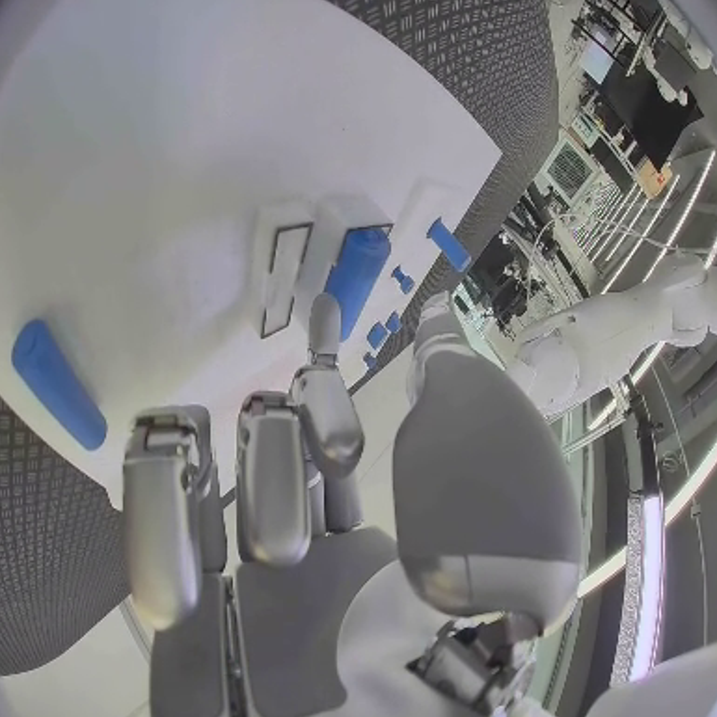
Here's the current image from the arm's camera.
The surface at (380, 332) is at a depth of 29.6 centimeters.
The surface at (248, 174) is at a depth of 7.6 centimeters.
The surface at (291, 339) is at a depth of 17.8 centimeters.
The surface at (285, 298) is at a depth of 12.3 centimeters.
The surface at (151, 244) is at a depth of 6.3 centimeters.
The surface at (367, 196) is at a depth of 13.2 centimeters.
